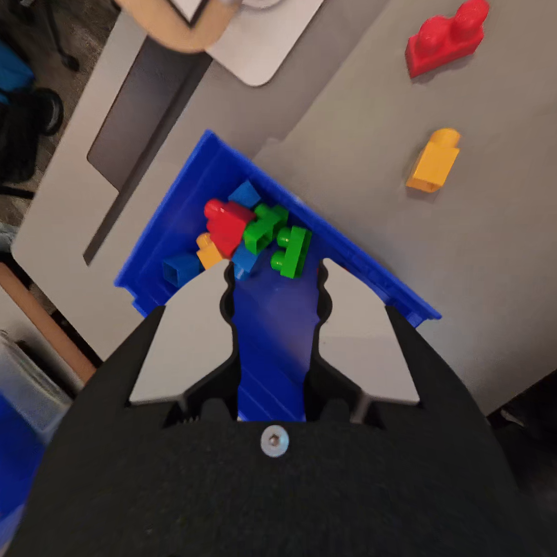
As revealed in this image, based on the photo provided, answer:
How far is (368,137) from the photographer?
0.942ft

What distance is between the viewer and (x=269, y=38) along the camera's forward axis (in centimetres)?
30.2

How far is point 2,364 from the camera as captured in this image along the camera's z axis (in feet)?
1.352

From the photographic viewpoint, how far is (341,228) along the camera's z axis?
1.005 ft

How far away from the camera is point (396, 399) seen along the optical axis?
6.0 centimetres

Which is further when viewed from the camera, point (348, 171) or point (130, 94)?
point (130, 94)

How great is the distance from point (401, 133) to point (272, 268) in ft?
0.735

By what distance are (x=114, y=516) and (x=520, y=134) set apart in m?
0.403

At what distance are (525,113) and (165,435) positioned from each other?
0.402 m

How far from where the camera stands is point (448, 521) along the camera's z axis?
3.9 cm

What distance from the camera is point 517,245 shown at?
0.258m

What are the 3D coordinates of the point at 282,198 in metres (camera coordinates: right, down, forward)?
(0.004, -0.087, 0.254)

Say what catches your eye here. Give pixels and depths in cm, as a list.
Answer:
- grey table (376, 195): 29.1 cm
- blue bin (187, 229): 30.7 cm
- yellow block (434, 161): 24.5 cm
- red block (446, 39): 24.0 cm

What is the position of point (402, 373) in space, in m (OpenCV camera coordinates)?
(0.035, 0.027, 0.067)

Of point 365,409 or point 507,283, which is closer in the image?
point 365,409

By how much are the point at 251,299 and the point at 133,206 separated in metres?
0.255

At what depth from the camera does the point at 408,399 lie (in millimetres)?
60
